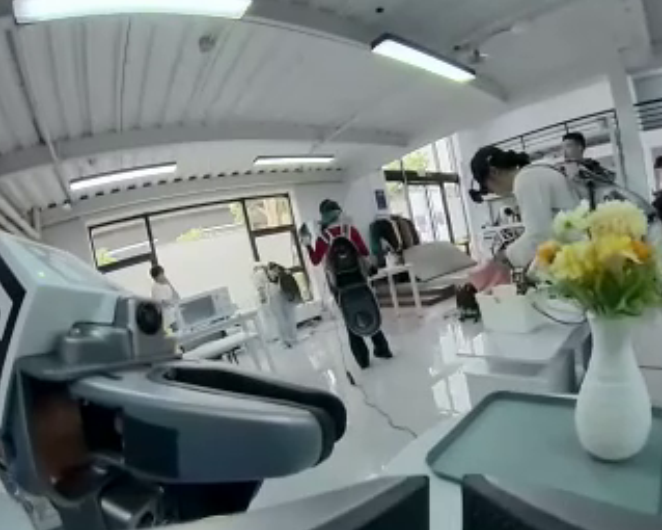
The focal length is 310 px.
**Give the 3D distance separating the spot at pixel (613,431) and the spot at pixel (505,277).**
I'd say 8.1 feet.

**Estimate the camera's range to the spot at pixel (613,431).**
Roughly 0.7 feet from the viewpoint.

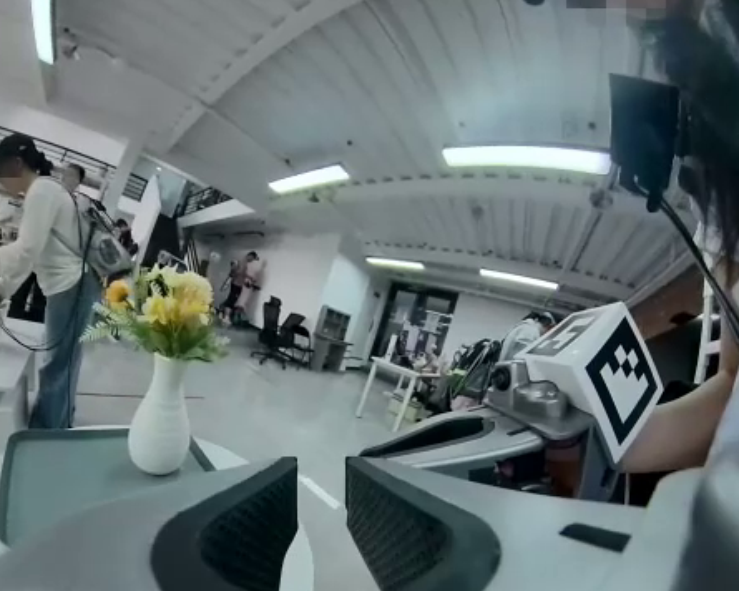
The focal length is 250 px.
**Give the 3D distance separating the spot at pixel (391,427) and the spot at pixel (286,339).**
I'd say 8.1 feet.

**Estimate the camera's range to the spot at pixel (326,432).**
Roughly 7.0 feet from the viewpoint.

